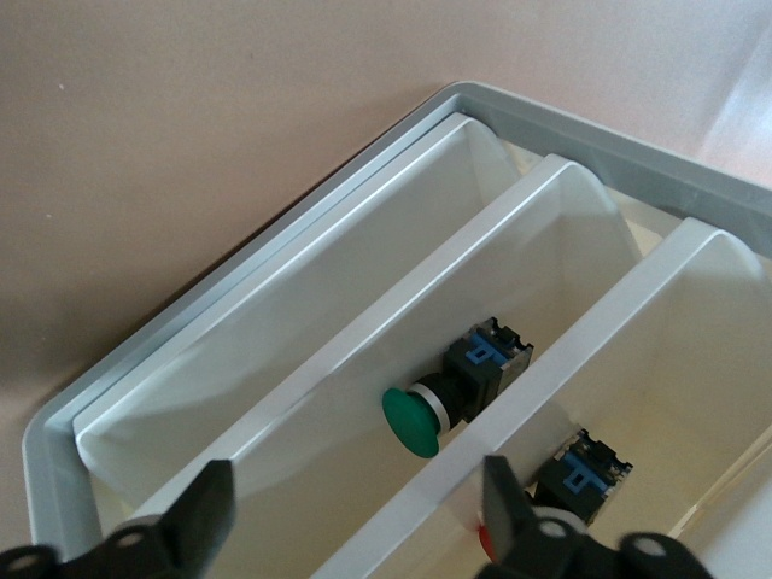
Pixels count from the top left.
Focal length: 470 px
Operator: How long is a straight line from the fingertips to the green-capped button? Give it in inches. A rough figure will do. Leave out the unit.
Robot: 2
